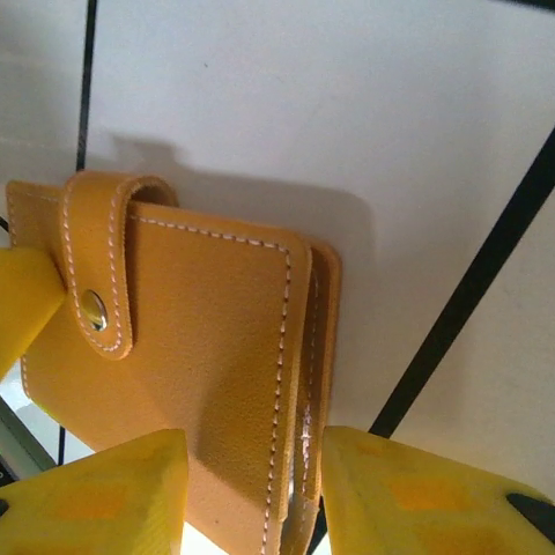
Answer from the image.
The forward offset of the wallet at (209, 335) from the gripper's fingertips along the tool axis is 0.9cm.
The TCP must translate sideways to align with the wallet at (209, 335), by 0.9cm left.
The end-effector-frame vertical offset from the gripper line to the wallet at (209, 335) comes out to 2.2cm up.
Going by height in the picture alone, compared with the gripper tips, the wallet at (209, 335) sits higher.
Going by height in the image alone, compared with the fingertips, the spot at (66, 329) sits higher.
